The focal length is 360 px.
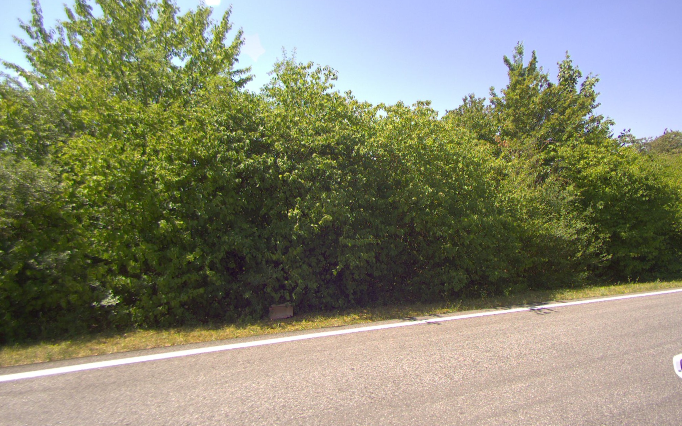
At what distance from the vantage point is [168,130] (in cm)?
596

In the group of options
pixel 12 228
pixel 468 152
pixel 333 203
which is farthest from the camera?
pixel 468 152

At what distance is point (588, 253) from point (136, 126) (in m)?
13.1

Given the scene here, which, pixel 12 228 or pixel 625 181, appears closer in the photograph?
pixel 12 228

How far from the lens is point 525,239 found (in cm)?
1045

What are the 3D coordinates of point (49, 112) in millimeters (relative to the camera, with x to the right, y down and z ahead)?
(-5093, -1684, 6298)

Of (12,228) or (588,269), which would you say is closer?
(12,228)

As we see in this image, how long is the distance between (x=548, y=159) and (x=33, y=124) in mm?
13876

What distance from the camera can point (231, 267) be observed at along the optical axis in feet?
23.7

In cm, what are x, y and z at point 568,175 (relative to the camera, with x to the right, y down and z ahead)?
(760, -122, 1186)

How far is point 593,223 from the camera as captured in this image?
1121 cm

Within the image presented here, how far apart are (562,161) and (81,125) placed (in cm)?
1272

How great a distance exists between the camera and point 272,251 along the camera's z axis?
654cm

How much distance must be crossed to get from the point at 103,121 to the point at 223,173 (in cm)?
254

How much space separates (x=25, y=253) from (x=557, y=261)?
38.8 feet

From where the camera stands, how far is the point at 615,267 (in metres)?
12.2

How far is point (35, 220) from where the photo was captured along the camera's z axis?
5.29 metres

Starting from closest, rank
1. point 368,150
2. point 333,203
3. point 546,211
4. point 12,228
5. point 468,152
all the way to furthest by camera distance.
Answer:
1. point 12,228
2. point 333,203
3. point 368,150
4. point 468,152
5. point 546,211

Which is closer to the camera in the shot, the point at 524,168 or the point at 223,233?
the point at 223,233

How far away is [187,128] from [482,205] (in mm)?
6228

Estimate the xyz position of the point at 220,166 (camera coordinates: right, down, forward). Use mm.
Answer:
(-1974, -734, 5868)

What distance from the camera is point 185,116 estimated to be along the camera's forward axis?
6.10 metres

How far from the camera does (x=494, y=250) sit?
10281mm
